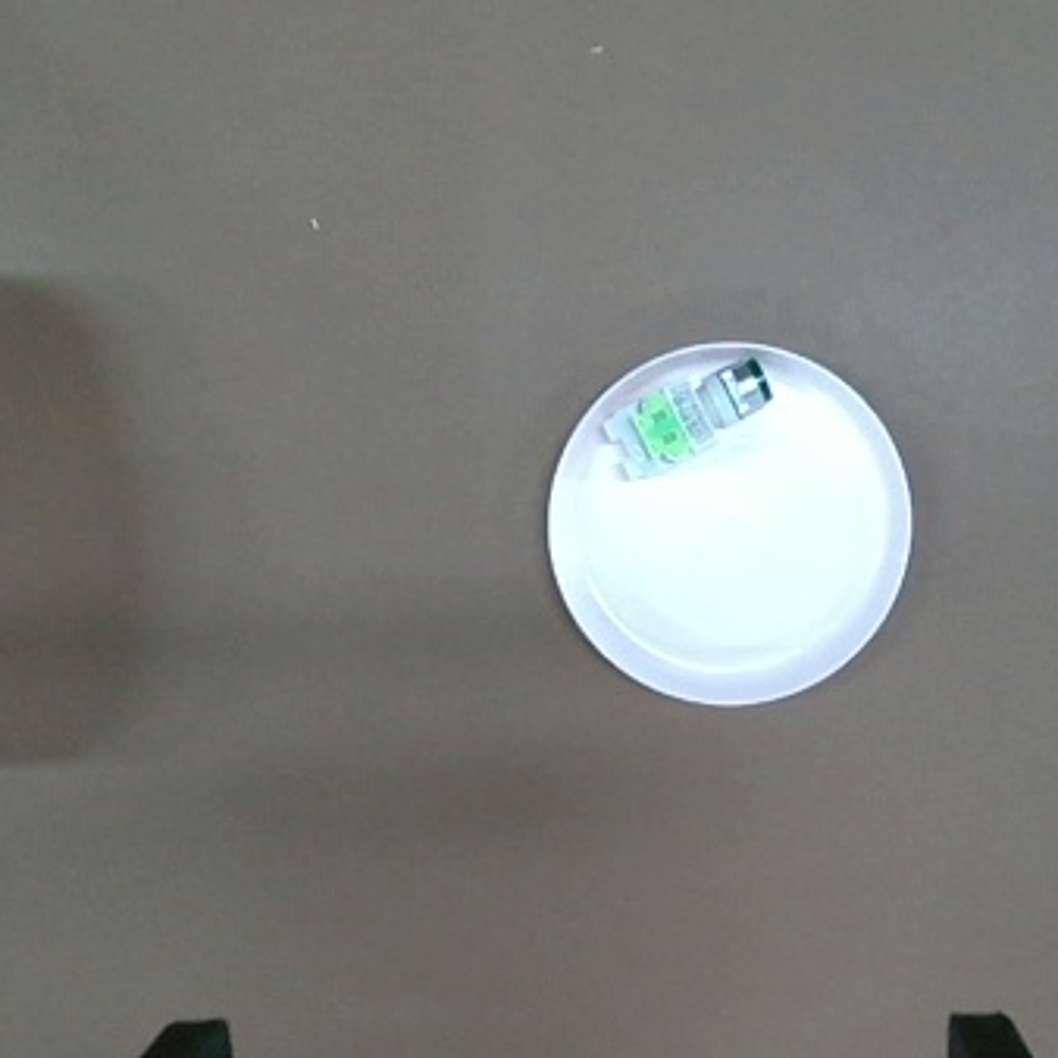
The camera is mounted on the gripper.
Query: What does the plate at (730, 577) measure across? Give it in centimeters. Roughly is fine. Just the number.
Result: 18
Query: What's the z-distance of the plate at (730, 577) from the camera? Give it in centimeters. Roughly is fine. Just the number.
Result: 63
